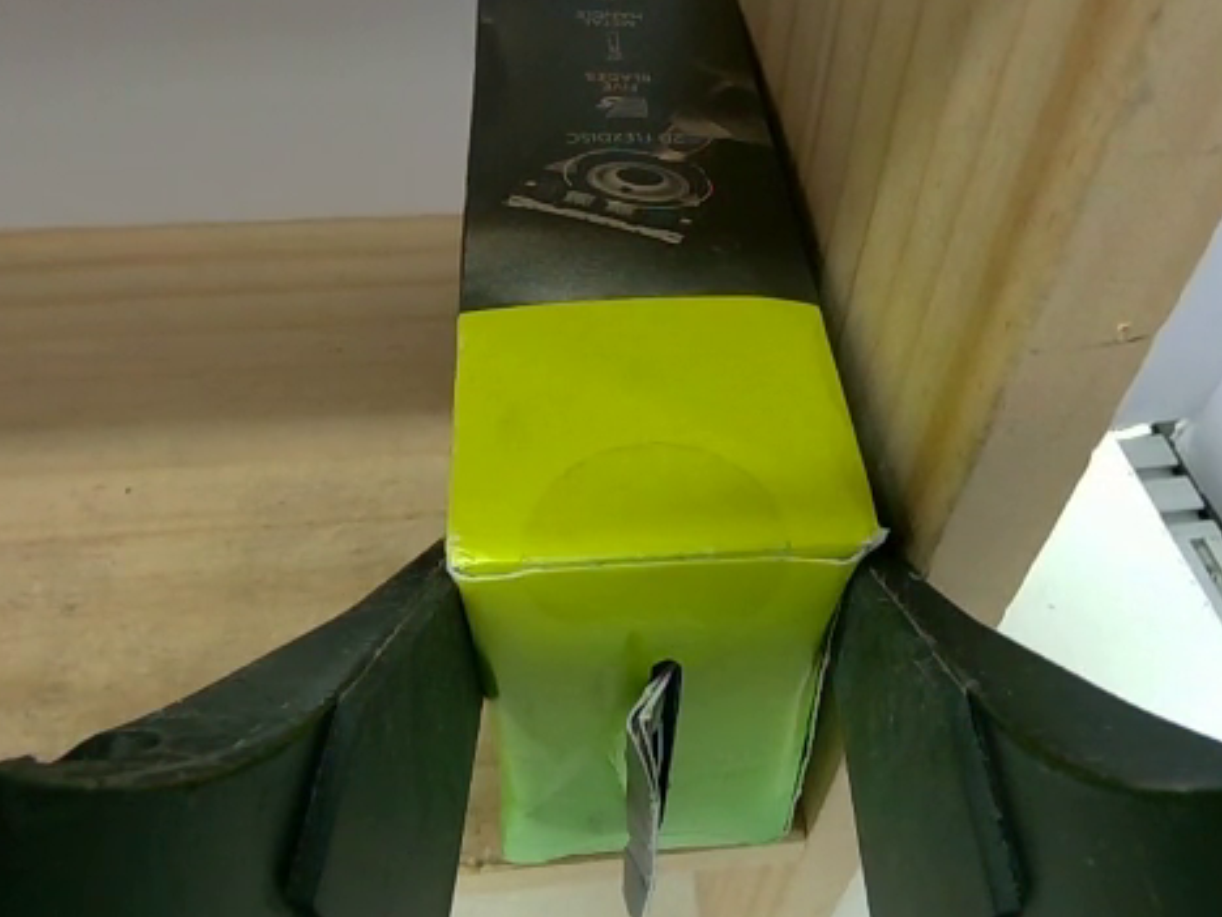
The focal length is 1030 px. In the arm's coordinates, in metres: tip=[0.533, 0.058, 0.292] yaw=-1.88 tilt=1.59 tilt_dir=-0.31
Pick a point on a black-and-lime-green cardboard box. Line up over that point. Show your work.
Black-and-lime-green cardboard box: pixel (659, 500)
Going straight down, the gripper lands at: (642, 540)
Offset right in the picture ≈ 0.002 m
Offset up in the picture ≈ -0.009 m, ignoring height (the point only appears above the landing spot because of the viewpoint)
Picture right, in the arm's axes = (cos(yaw), sin(yaw)) = (cos(-1.88), sin(-1.88)) = (-0.304, -0.953)
Picture up, in the arm's axes = (-sin(yaw), cos(yaw)) = (0.953, -0.304)
Move = offset right × picture right + offset up × picture up = 0.002 × (-0.304, -0.953) + (-0.009) × (0.953, -0.304) = (-0.009, 0.001) m
New position = tip + move = (0.533, 0.058) + (-0.009, 0.001) = (0.524, 0.059) m
Distance to move = √((-0.009)² + 0.001²) = 0.009 m
Lined up already (within 0.02 m)? 0.009 < 0.02, so yes
